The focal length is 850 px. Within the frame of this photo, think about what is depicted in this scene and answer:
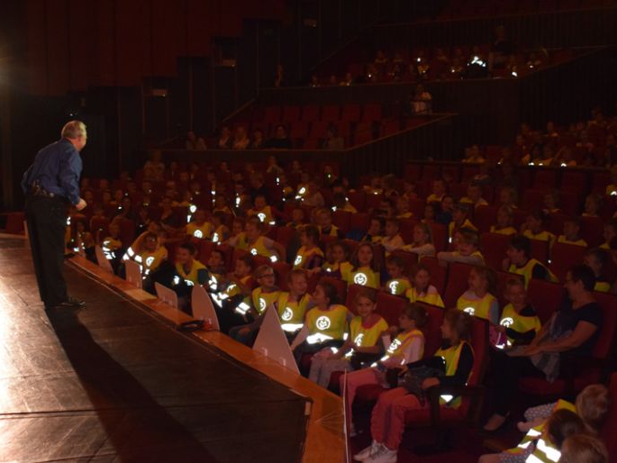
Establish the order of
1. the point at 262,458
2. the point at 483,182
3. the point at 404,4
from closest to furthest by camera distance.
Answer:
the point at 262,458 → the point at 483,182 → the point at 404,4

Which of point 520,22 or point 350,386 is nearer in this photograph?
point 350,386

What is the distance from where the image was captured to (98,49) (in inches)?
454

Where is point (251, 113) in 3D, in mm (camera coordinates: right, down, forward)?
(-831, -1722, 12463)

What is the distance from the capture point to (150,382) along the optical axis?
9.70ft

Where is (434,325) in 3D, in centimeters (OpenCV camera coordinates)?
(56, 42, 381)

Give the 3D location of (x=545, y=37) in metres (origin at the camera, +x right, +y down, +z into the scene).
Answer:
(3.23, -2.65, 11.62)

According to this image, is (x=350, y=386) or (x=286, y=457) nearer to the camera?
(x=286, y=457)

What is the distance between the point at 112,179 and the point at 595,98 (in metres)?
6.66

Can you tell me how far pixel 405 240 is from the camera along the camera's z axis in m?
6.22

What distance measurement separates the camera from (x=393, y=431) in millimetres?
3342

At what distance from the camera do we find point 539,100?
10082 mm

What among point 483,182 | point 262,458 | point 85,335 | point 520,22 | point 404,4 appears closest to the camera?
point 262,458

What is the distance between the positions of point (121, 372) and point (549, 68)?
8312mm

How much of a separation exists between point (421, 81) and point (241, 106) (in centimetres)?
339

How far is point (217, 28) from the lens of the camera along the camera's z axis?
11976mm

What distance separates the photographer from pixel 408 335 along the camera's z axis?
3.72 meters

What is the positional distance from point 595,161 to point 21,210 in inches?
309

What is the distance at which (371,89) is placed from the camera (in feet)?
36.4

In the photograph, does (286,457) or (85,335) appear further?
(85,335)

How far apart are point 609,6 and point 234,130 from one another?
5184mm

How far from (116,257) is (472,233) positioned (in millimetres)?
3077

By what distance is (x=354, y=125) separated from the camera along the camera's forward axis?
10.7 metres
